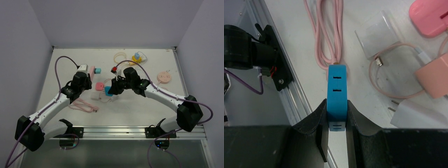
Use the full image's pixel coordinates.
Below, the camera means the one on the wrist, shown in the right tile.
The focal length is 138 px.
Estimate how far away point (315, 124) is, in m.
0.081
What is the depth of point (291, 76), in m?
0.360
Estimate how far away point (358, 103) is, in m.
0.261
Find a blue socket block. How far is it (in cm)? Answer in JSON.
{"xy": [336, 88], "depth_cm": 11.6}
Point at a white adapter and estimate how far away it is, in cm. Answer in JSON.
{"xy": [420, 116], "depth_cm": 15.9}
